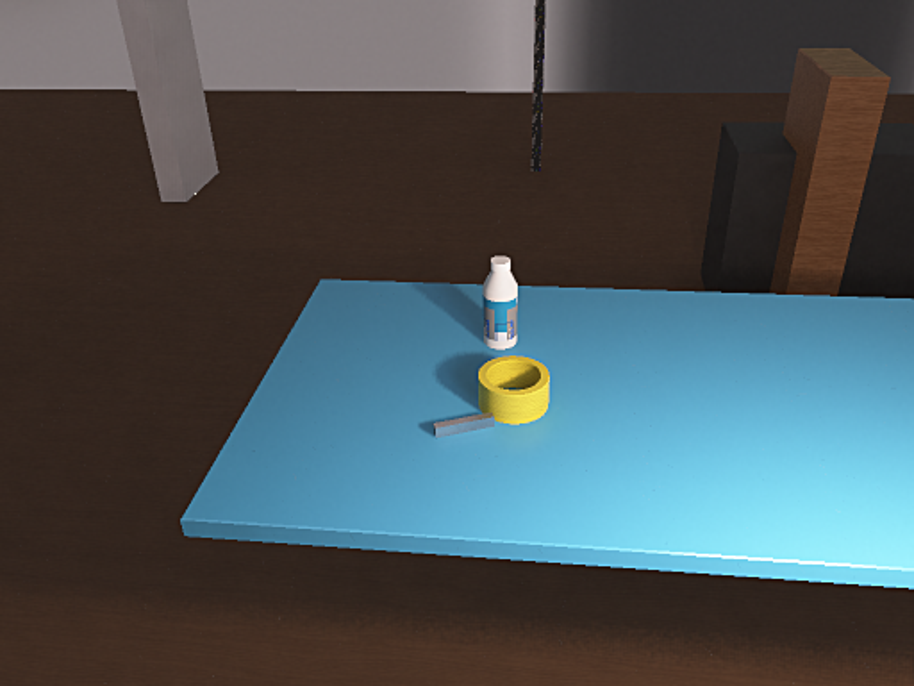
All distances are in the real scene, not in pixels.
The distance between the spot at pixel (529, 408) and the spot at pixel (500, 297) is 20.6 cm.
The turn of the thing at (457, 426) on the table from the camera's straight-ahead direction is 75°.
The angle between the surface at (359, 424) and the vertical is 90°.
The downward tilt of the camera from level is 31°.
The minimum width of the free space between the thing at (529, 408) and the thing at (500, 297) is 9.7 cm.
